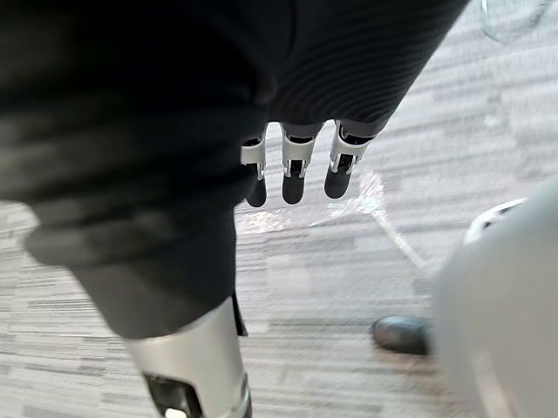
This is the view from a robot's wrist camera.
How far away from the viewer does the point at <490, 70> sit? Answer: It's about 0.560m away.
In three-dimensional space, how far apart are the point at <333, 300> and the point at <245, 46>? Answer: About 0.565m, straight-line.
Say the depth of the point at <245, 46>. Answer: Looks like 0.053m.
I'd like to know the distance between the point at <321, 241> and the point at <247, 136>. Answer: Looks like 0.550m.
